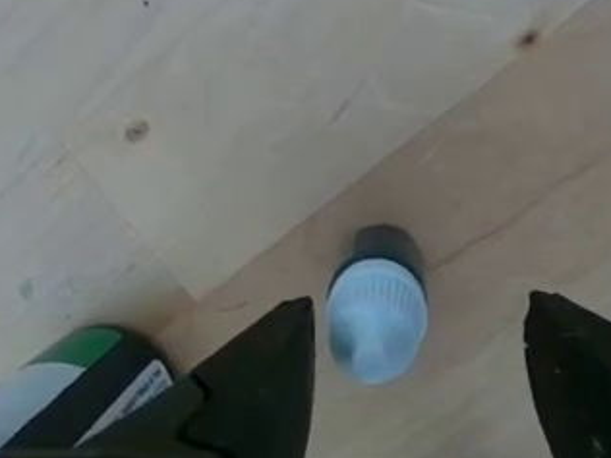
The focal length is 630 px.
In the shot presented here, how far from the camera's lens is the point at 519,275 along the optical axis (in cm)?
13.4

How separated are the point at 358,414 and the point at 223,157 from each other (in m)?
0.066

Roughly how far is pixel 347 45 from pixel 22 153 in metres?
0.074

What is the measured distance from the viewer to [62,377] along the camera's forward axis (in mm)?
129

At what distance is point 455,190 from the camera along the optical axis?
13.1cm

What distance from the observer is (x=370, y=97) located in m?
0.129

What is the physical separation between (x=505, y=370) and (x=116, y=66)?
4.23 inches

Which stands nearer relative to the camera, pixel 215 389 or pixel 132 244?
pixel 215 389

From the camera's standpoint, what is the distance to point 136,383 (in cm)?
13.4

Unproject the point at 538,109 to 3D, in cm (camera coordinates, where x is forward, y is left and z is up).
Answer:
(12.5, -4.8, 2.5)

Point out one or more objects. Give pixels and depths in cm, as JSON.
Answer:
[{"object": "green-labelled bottle", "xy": [53, 395], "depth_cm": 12.4}]

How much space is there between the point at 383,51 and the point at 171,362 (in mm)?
85

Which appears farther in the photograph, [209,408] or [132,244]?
[132,244]

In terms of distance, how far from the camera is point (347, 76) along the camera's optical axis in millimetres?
128

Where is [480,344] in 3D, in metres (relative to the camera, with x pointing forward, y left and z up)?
(0.138, -0.039, -0.026)

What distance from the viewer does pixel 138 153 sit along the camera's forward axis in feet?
0.451

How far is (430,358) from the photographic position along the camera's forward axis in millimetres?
141

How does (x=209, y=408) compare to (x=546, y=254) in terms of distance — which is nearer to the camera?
(x=209, y=408)
